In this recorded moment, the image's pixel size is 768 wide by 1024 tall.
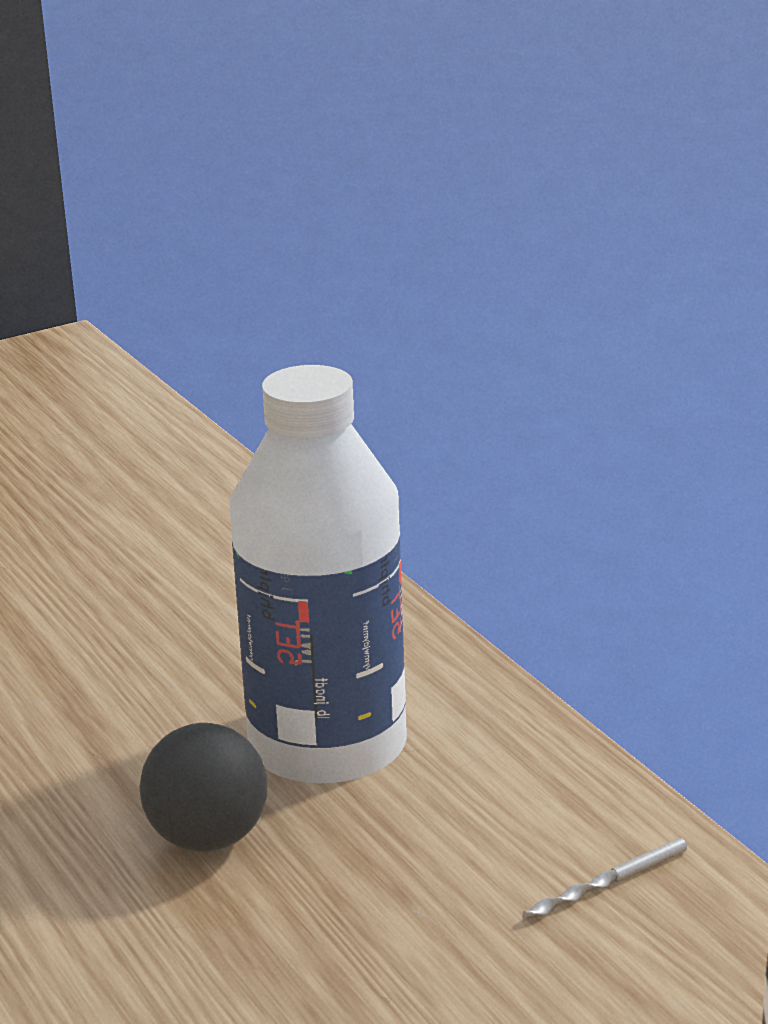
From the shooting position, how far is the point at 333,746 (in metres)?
0.707

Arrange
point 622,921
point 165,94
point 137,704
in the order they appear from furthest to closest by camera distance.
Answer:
point 165,94, point 137,704, point 622,921

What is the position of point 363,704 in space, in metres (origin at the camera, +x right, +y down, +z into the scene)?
(-0.007, 0.067, 0.703)

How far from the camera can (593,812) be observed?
27.31 inches

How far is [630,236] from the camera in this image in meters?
3.236

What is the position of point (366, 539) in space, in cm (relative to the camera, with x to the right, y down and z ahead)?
(-0.6, 0.9, 67.5)

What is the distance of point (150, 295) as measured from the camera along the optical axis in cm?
308.1

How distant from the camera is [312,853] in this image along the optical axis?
0.679m

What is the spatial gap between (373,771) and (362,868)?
0.054m

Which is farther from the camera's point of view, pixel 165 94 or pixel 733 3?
pixel 733 3

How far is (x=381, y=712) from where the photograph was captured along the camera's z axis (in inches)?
27.96

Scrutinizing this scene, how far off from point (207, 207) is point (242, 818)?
284.4 centimetres

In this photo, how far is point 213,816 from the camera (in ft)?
2.159

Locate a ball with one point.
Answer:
(203, 787)

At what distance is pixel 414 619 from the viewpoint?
81.1 centimetres

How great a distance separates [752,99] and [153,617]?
3.263 meters

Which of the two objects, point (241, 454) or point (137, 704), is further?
point (241, 454)

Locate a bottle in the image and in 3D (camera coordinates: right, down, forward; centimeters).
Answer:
(318, 587), at (-2.2, 2.5, 67.7)

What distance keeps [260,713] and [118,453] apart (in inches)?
10.79
